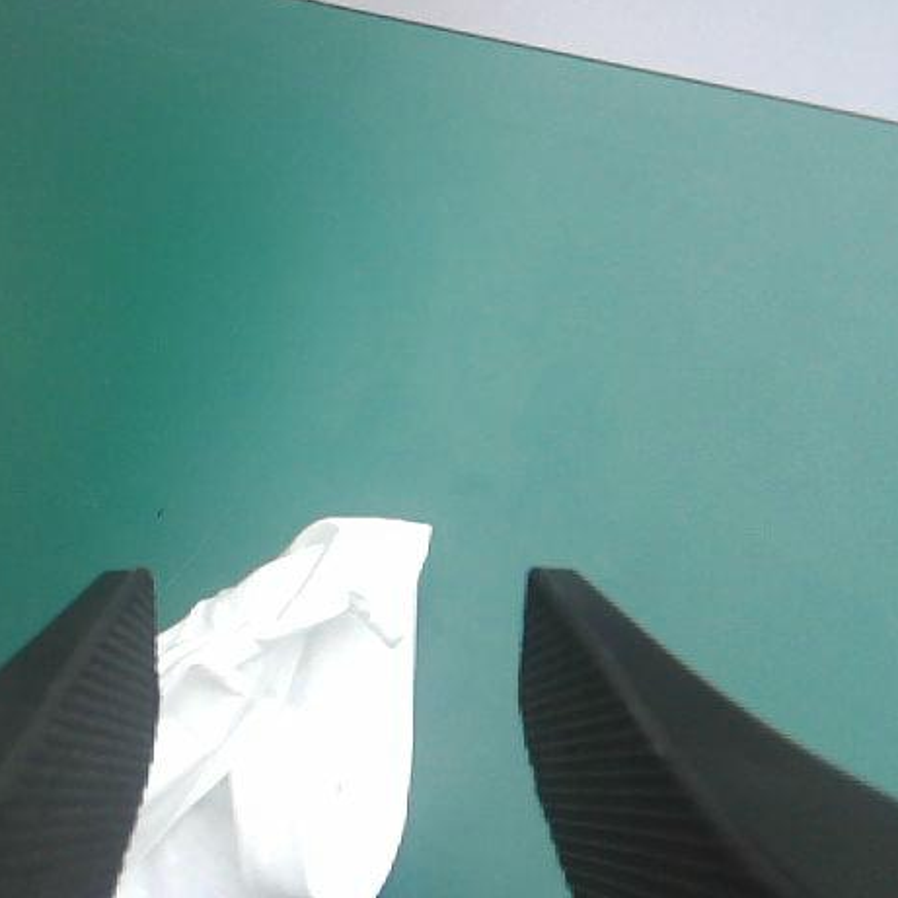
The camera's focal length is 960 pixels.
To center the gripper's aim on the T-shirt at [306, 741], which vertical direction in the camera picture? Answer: down
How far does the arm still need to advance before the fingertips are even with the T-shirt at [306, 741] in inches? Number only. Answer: 5.8
